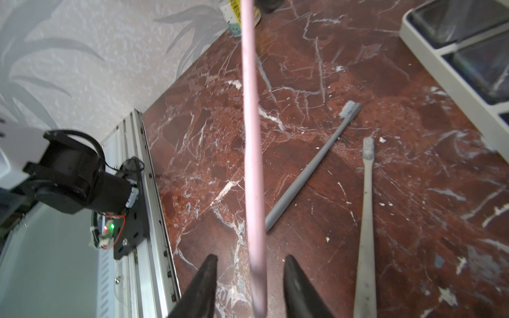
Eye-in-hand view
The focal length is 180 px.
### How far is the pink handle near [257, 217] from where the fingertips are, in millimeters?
Approximately 35 mm.

